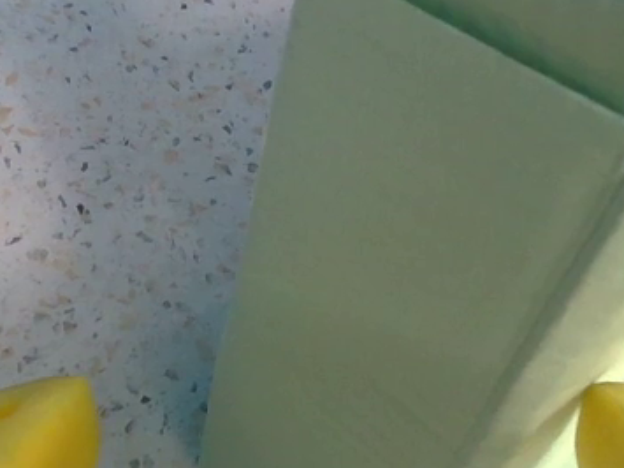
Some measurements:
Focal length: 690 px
Query: I want to know the distance between the gripper fingertips and the paper box @ column 531, row 131. [centimetres] A rough figure will do. Tell me briefly.
Result: About 5 centimetres.
